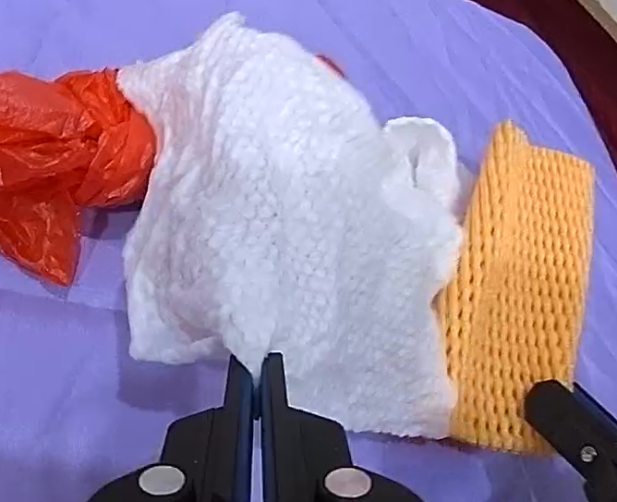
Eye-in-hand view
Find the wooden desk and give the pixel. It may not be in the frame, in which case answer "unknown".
unknown
Any red plastic bag in view? Reply YES or NO.
YES
Depth to the white paper towel at pixel <293, 232>, please. Report lengths in mm. It may not be in the frame, in which case answer "unknown".
I'd say 149 mm.
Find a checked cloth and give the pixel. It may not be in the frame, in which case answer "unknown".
unknown
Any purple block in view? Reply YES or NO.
NO
